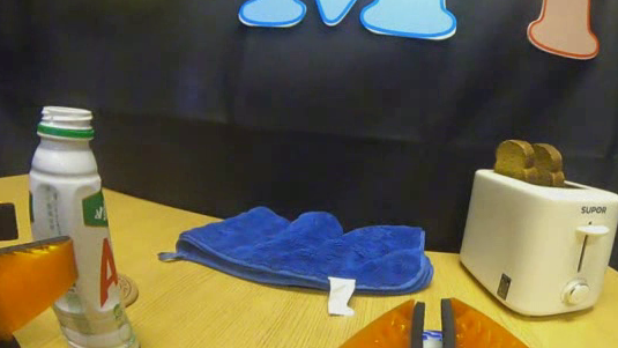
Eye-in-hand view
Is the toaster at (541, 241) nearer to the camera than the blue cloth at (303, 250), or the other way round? toaster
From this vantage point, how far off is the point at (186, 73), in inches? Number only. 24.4
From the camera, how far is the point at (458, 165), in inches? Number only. 22.0
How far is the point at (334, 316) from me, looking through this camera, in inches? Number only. 14.2
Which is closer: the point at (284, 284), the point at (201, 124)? point at (284, 284)
